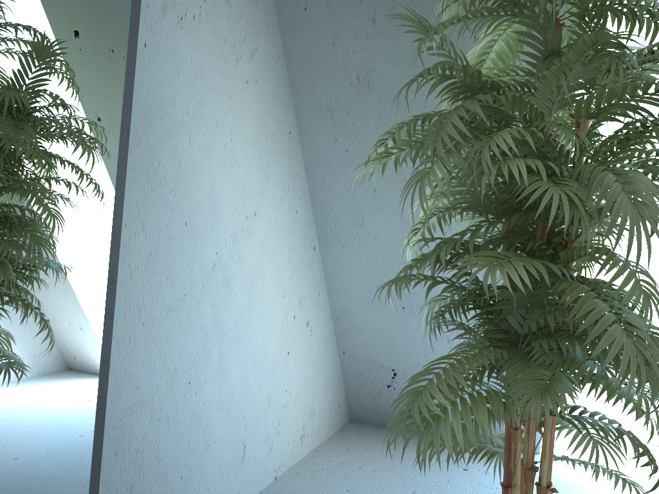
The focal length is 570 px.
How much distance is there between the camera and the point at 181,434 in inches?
72.1

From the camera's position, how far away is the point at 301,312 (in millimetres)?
2706

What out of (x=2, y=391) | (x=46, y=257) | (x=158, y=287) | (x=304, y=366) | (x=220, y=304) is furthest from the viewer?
(x=304, y=366)

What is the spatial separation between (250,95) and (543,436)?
4.87 ft

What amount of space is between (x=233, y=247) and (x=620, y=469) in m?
2.46

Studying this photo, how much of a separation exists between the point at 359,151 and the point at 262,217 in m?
0.55

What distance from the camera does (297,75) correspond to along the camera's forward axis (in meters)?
2.38

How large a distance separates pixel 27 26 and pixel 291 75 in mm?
1295

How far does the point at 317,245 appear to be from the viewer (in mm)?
2845

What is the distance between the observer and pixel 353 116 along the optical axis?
240 centimetres

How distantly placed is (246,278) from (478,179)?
115 centimetres

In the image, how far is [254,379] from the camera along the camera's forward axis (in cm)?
229

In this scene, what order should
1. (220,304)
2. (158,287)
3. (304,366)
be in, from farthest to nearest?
1. (304,366)
2. (220,304)
3. (158,287)

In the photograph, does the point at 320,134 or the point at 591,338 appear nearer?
the point at 591,338

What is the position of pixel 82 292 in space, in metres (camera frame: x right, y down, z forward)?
(-0.61, 0.11, 1.41)

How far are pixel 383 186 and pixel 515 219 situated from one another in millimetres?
1198

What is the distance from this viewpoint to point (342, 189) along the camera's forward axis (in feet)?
8.62

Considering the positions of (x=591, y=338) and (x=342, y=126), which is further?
(x=342, y=126)

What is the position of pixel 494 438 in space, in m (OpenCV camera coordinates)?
(0.46, 0.53, 1.58)

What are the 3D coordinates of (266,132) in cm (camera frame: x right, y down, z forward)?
(-25, -45, 225)

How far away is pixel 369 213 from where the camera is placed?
2.65 meters

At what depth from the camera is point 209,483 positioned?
2014mm
